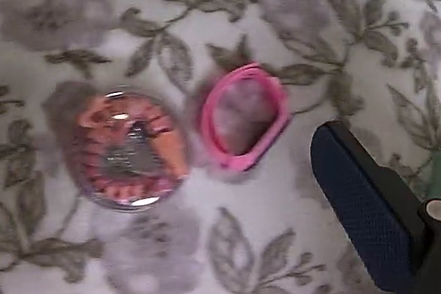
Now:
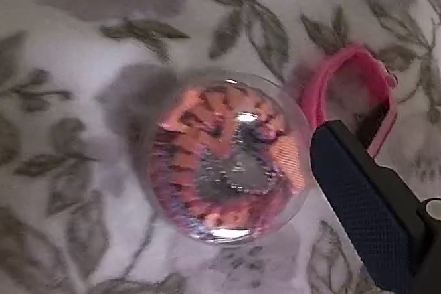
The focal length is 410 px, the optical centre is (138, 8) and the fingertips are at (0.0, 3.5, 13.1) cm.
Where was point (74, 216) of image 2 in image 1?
[22, 189]
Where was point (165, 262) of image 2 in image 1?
[88, 228]
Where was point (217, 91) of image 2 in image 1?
[119, 98]
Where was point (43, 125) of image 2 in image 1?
[3, 124]
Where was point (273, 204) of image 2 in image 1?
[160, 184]
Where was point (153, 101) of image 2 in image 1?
[78, 107]
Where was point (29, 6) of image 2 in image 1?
out of view
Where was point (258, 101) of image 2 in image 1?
[148, 106]
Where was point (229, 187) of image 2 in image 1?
[126, 169]
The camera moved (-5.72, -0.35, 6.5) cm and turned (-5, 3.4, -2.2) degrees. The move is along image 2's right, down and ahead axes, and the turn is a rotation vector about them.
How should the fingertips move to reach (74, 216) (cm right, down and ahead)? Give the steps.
Match in image 1: (22, 189)
Lens distortion: too large to triangulate
Depth: about 15.4 cm
Right of the camera: about -2.7 cm
Down from the camera: about 8.7 cm
Offset = (right, down, depth) - fingertips = (-2.7, 8.7, 15.4) - (0.0, 3.5, 13.1) = (-2.7, 5.2, 2.3) cm
Between the fingers? no
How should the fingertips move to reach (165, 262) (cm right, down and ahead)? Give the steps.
Match in image 1: (88, 228)
Lens distortion: too large to triangulate
Depth: about 15.0 cm
Right of the camera: about 1.1 cm
Down from the camera: about 10.8 cm
Offset = (right, down, depth) - fingertips = (1.1, 10.8, 15.0) - (0.0, 3.5, 13.1) = (1.1, 7.3, 1.9) cm
Between the fingers? no
